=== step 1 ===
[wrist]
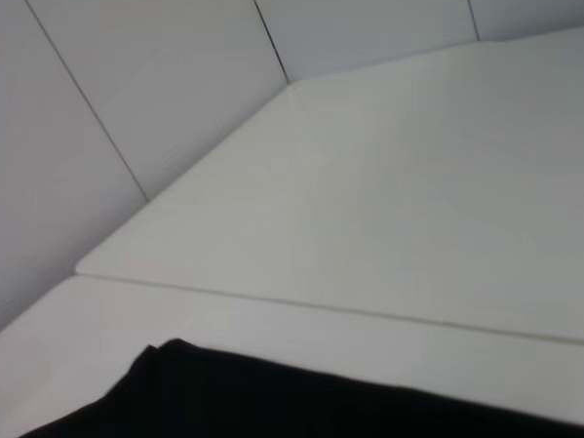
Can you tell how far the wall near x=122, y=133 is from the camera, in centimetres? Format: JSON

{"answer_cm": 94.3}

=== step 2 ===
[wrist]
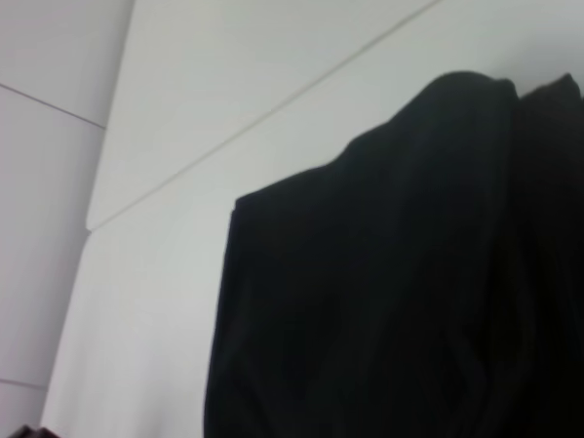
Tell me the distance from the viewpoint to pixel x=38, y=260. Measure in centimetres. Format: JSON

{"answer_cm": 83.2}

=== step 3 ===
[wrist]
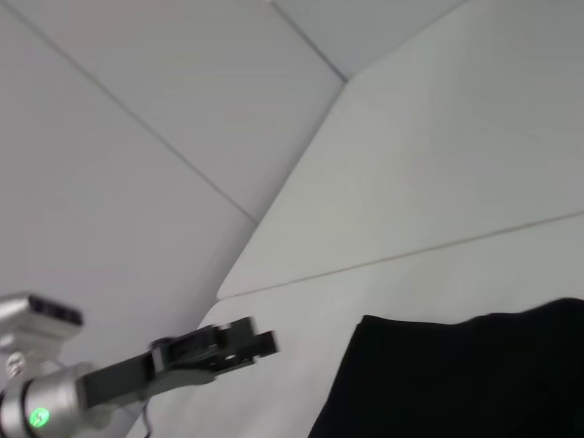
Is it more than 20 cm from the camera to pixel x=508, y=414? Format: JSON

{"answer": true}

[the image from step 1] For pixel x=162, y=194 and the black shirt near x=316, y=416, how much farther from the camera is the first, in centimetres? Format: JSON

{"answer_cm": 54.3}

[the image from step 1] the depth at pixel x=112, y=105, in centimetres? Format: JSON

{"answer_cm": 92.7}

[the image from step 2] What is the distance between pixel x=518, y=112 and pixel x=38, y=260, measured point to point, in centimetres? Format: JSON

{"answer_cm": 72.8}

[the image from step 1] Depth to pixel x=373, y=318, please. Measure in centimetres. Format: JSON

{"answer_cm": 48.1}

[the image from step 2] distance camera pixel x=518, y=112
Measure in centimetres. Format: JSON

{"answer_cm": 27.8}

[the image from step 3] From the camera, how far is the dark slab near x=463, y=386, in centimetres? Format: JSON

{"answer_cm": 42.0}

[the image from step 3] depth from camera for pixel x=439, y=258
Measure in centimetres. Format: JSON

{"answer_cm": 56.0}

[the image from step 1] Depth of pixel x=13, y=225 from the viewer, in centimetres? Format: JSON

{"answer_cm": 83.5}

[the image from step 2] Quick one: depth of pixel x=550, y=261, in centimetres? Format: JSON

{"answer_cm": 24.3}

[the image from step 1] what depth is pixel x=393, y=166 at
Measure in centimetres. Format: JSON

{"answer_cm": 69.5}

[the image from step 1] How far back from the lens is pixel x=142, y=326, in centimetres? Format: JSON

{"answer_cm": 62.8}

